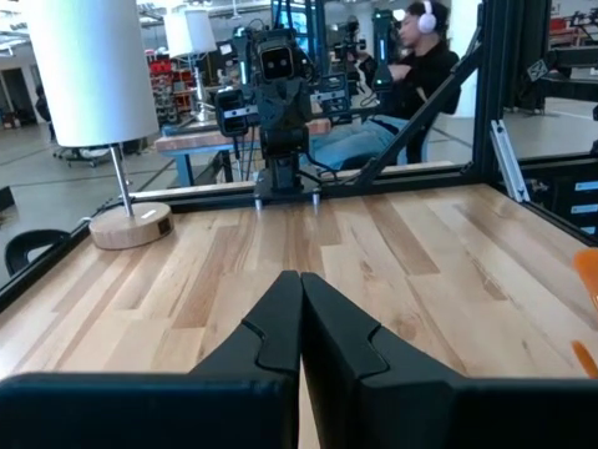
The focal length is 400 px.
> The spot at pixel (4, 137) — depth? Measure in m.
4.838 m
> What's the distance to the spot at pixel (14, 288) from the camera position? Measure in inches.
20.1 in
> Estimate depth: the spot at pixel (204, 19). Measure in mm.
2362 mm
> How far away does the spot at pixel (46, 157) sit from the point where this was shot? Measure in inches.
200.0 in
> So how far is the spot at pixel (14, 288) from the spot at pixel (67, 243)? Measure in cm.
14.4 cm
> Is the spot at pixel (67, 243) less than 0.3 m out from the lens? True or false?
false
